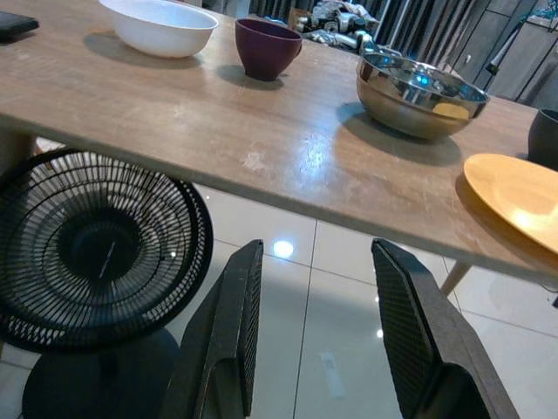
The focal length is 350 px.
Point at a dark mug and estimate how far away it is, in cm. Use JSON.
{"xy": [268, 47], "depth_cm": 43.5}
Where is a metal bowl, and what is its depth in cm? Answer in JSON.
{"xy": [417, 99], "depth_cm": 38.8}
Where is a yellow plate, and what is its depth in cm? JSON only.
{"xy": [518, 188], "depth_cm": 35.4}
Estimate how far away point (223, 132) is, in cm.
33.9
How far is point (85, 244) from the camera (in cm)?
47.5
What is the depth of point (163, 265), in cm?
51.8
